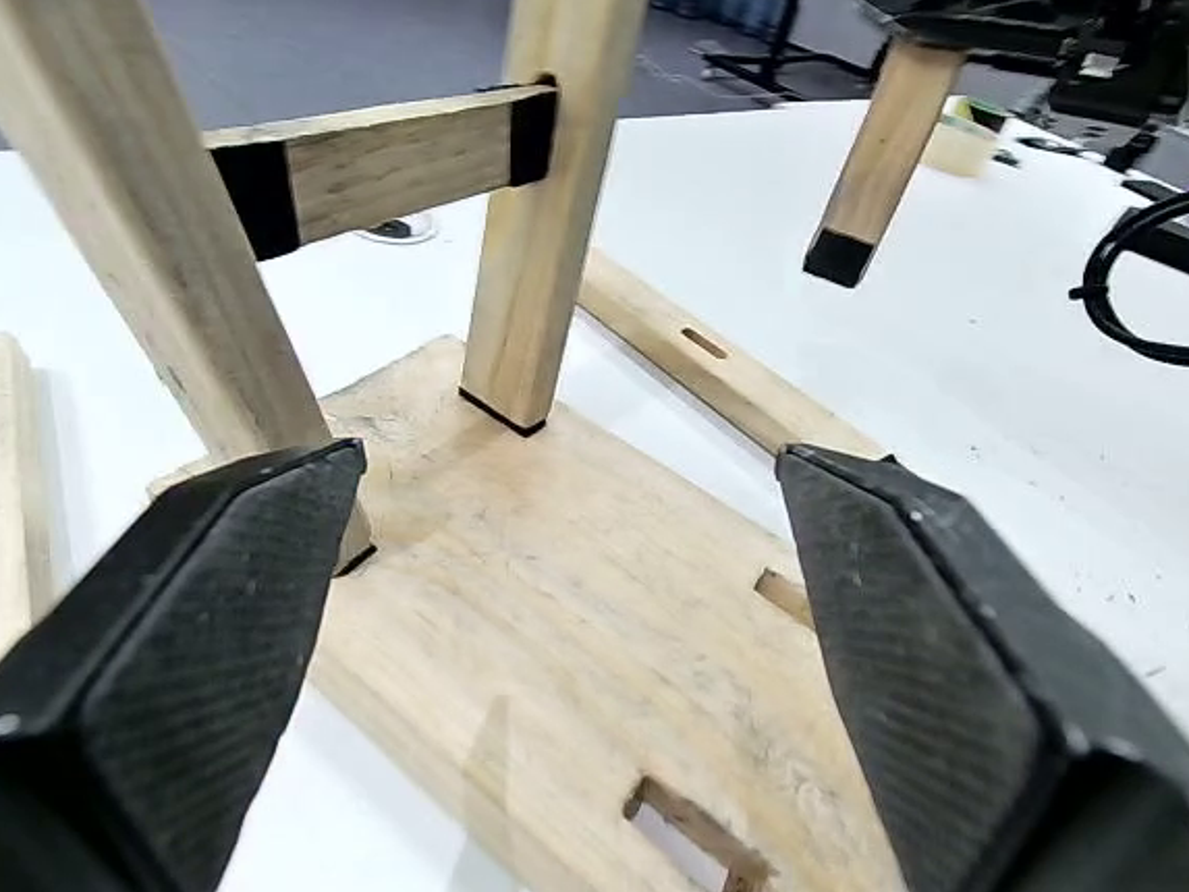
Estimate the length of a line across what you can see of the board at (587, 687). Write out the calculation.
Real size ≈ 14.0 cm
Edges: (487, 848), (708, 496)
Apparent size = √((708 - 487)² + (848 - 496)²) = 416 px
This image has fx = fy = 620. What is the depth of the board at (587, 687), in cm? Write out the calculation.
Distance from the camera = focal length · real size / apparent size = 620 · 14.0 / 416 = 20.9 cm
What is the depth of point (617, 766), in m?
0.166
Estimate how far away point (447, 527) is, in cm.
21.0
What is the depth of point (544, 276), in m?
0.216
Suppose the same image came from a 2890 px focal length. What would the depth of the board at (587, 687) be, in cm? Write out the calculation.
Distance from the camera = focal length · real size / apparent size = 2890 · 14.0 / 416 = 97.3 cm
